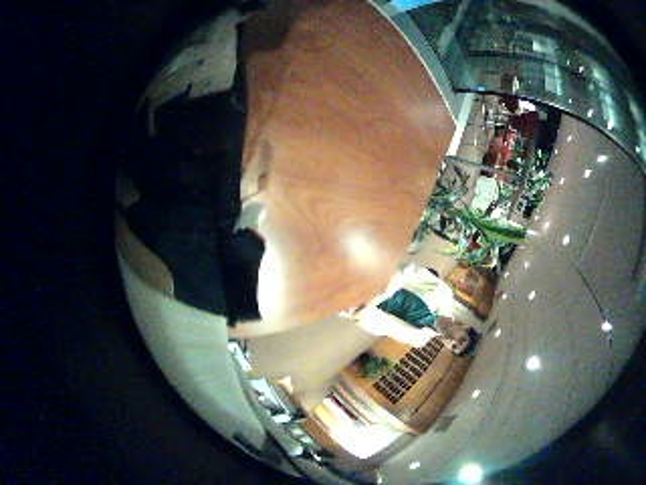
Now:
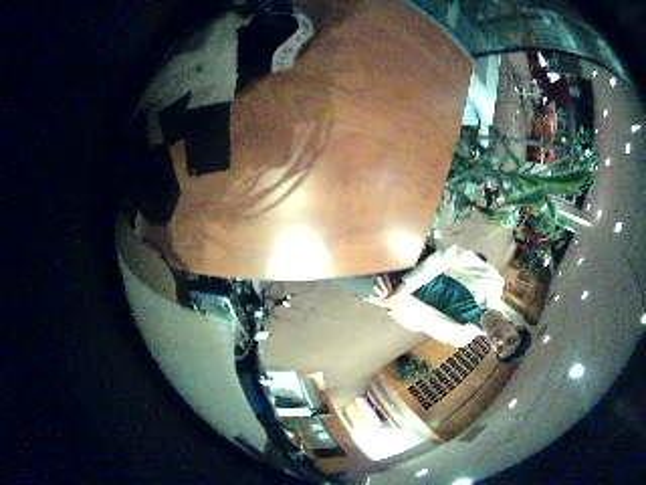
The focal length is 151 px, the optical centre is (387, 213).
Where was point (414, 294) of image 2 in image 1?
[378, 306]
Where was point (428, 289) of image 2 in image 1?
[390, 302]
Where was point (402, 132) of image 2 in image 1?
[390, 212]
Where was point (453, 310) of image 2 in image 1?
[410, 317]
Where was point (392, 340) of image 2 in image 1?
[355, 341]
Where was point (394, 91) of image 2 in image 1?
[391, 180]
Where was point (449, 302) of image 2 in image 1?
[407, 311]
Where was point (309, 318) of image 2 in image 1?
hidden
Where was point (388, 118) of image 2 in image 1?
[382, 204]
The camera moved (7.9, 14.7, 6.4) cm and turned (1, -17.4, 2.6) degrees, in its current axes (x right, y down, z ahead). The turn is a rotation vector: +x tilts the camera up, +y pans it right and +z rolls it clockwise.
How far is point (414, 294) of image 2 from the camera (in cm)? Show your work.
Match in image 1: (378, 306)
Lens distortion: too large to triangulate
Estimated depth ≈ 71.4 cm
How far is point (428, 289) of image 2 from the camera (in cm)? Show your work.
Match in image 1: (390, 302)
Lens distortion: too large to triangulate
Estimated depth ≈ 70.4 cm
